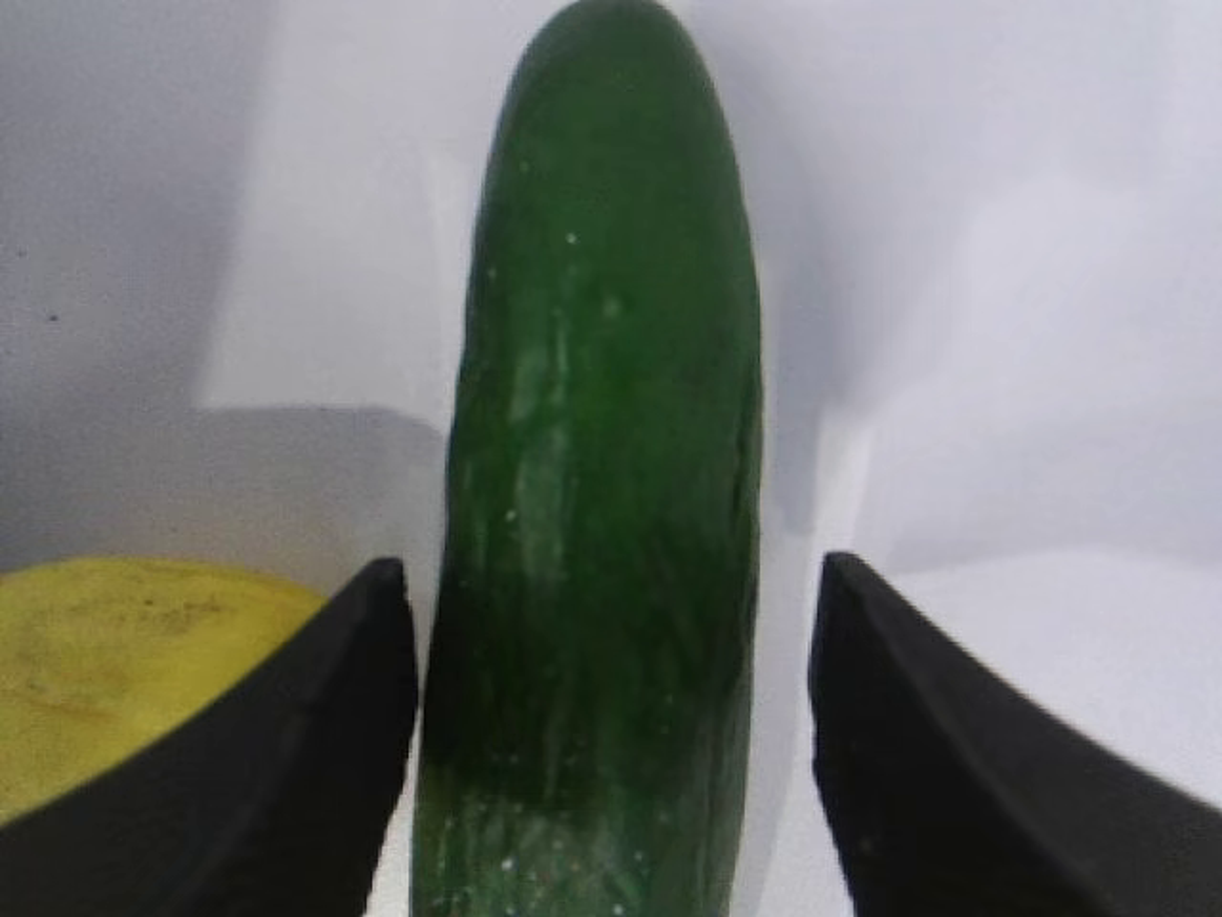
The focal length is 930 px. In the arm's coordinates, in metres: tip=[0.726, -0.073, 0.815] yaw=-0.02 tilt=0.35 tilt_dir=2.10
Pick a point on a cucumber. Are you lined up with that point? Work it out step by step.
Cucumber: at (596, 478)
Spot straight below the gripper: (606, 620)
Gap right in the picture ≈ 0.002 m
Gap up in the picture ≈ 0.022 m
Picture right, in the arm's axes = (cos(yaw), sin(yaw)) = (cos(-0.02), sin(-0.02)) = (1.000, -0.020)
Picture up, in the arm's axes = (-sin(yaw), cos(yaw)) = (0.020, 1.000)
Move = gap right · picture right + gap up · picture up = 0.002 · (1.000, -0.020) + 0.022 · (0.020, 1.000) = (0.002, 0.022) m
Target = tip + move = (0.726, -0.073) + (0.002, 0.022) = (0.728, -0.051) m
Distance to move = √(0.002² + 0.022²) = 0.022 m
Lined up (within 0.02 m)? 0.022 ≥ 0.02, so no
